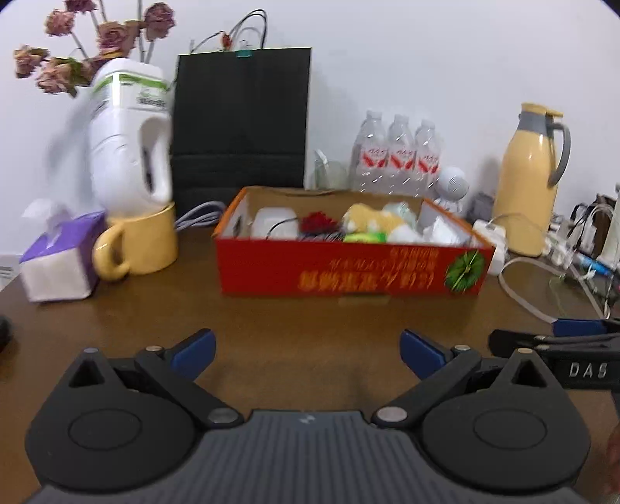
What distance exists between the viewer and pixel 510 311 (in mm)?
299

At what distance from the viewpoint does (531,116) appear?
1.290 feet

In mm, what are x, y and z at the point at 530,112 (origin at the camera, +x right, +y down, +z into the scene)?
(444, -293, 392)

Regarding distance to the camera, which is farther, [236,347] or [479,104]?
[479,104]

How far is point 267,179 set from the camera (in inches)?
19.63

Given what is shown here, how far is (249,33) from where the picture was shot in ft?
1.506

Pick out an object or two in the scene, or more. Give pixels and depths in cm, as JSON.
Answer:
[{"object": "filled red cardboard box", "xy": [349, 271], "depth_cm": 29.8}, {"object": "white wall", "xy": [407, 58], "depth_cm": 49.5}, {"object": "white jug", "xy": [130, 136], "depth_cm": 27.1}, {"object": "brown table", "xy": [310, 318], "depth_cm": 28.3}]

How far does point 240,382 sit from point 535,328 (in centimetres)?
33.7

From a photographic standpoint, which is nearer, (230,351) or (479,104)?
(230,351)

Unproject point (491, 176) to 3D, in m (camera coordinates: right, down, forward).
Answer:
(0.481, -0.215, 0.624)

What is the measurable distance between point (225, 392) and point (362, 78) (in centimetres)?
60.8

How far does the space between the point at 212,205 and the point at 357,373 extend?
1.248 feet

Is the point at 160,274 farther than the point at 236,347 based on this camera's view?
Yes

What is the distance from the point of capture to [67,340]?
0.206 m

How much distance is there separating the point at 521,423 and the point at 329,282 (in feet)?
0.855

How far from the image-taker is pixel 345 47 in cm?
48.6

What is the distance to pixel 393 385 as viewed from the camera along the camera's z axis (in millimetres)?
208

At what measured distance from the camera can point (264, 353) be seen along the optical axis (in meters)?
0.235
